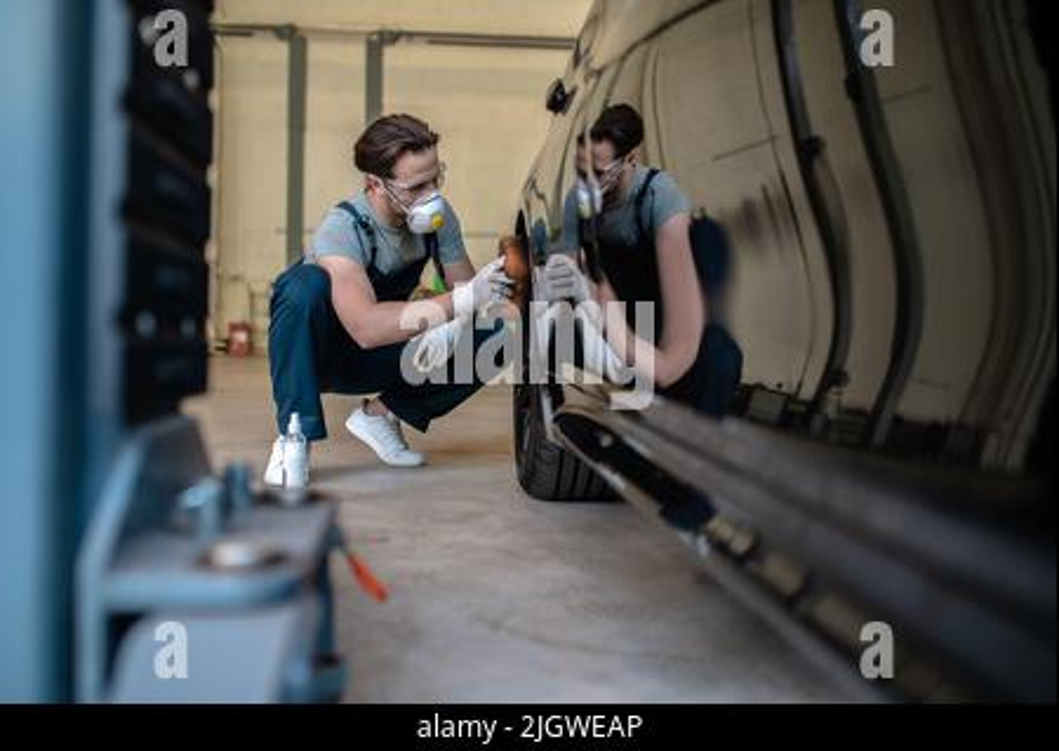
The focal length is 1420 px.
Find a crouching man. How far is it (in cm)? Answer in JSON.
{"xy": [373, 300], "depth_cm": 399.4}
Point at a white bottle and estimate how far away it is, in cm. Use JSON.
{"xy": [295, 455], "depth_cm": 383.2}
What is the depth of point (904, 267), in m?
2.104
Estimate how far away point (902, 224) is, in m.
2.107
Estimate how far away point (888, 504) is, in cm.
202.9
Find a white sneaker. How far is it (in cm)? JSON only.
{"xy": [384, 439], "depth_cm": 425.3}
